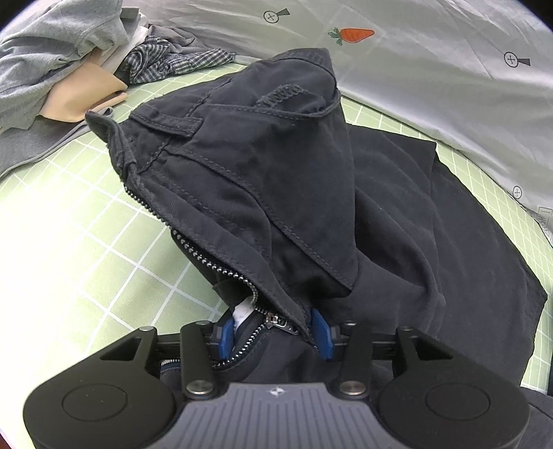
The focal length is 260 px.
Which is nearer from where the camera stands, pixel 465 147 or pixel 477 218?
pixel 477 218

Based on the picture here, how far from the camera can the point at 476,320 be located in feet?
0.678

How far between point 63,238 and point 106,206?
0.196 ft

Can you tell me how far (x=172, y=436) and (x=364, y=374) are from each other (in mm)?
53

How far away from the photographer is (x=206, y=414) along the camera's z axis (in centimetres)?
4.8

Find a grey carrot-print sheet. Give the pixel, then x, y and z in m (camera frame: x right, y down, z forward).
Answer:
(432, 69), at (0.262, -0.291, 0.286)

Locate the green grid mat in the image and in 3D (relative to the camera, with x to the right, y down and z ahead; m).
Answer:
[69,242], at (-0.201, -0.003, 0.193)

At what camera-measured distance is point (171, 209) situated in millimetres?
98

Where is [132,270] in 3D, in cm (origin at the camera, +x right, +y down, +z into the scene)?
(-12.0, 2.1, 19.4)

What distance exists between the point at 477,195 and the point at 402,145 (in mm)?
184

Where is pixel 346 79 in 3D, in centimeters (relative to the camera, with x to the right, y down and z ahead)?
(13.0, -29.7, 37.5)

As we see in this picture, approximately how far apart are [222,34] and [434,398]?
57.2cm

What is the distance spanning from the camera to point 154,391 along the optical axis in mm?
53

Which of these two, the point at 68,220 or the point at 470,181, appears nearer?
the point at 68,220

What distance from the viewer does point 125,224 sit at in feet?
0.698

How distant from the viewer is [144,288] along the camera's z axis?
0.618 ft

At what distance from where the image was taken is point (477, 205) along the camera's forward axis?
304 millimetres

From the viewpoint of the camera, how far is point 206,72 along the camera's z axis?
374 millimetres

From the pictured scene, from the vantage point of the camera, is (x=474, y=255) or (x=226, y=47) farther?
(x=226, y=47)
